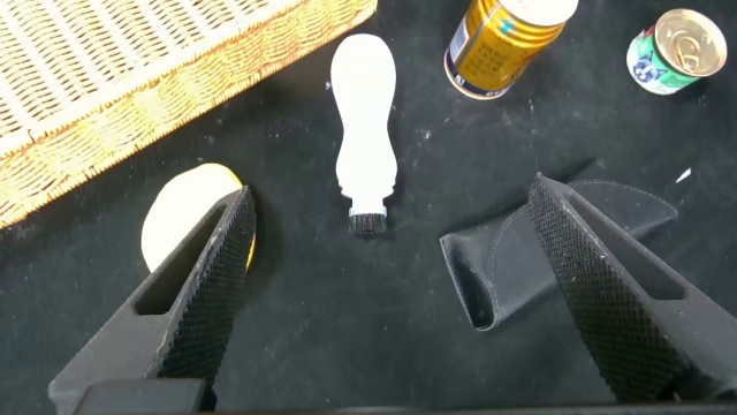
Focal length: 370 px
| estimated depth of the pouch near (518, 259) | 0.255 meters |
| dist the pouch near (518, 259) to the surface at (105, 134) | 0.287 meters |
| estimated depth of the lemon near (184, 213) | 0.222 meters |
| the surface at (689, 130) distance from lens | 0.339 meters |
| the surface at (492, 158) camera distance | 0.309 meters |
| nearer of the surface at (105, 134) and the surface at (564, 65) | The surface at (105, 134) |
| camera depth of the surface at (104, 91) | 0.214 meters |
